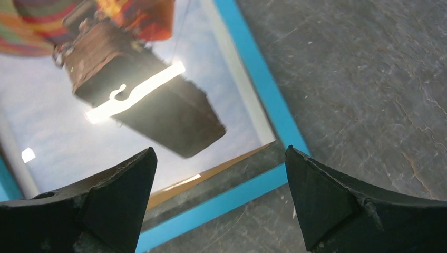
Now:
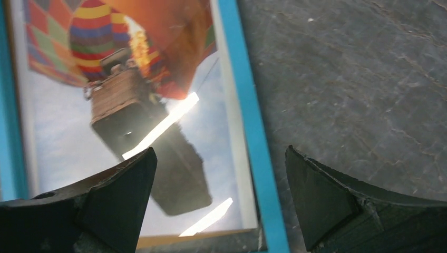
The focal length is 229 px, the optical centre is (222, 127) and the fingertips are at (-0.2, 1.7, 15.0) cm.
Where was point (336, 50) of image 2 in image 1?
[391, 19]
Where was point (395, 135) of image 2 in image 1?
[428, 105]
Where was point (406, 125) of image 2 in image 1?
[439, 96]
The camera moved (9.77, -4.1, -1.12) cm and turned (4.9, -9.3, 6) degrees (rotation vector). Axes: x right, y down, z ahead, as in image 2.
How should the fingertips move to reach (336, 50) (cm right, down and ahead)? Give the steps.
Same point in image 1: (391, 19)
Lens distortion: small
With the camera's turn undone = (391, 19) rotated by (-4.9, 9.3, -6) degrees = (434, 8)
Shift in x = 434 - 336 = 98 px
Pixels from centre = 434 - 222 = 212 px
Depth = (focal length · move right - pixels from centre · move ahead) / shift = (229 · 9.77 - 212 · (-1.12)) / 98 = (2237.33 - (-237.44)) / 98 = 2474.77 / 98 = 25.3 cm
Right of the camera ≈ 12.8 cm
Down from the camera ≈ -8.6 cm
Offset = (right, down, depth) - fingertips = (12.8, -8.6, 25.3) - (-0.2, 1.7, 15.0) = (13.0, -10.3, 10.3) cm
Between the fingers? no
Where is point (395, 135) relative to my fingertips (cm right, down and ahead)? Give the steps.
Same point in image 1: (428, 105)
Lens distortion: small
With the camera's turn undone = (428, 105) rotated by (-4.9, 9.3, -6) degrees = (502, 95)
Shift in x = 502 - 395 = 107 px
Pixels from centre = 502 - 222 = 280 px
Depth = (focal length · move right - pixels from centre · move ahead) / shift = (229 · 9.77 - 280 · (-1.12)) / 107 = (2237.33 - (-313.6)) / 107 = 2550.93 / 107 = 23.8 cm
Right of the camera ≈ 18.2 cm
Down from the camera ≈ 0.9 cm
Offset = (right, down, depth) - fingertips = (18.2, 0.9, 23.8) - (-0.2, 1.7, 15.0) = (18.4, -0.8, 8.8) cm
Between the fingers? no
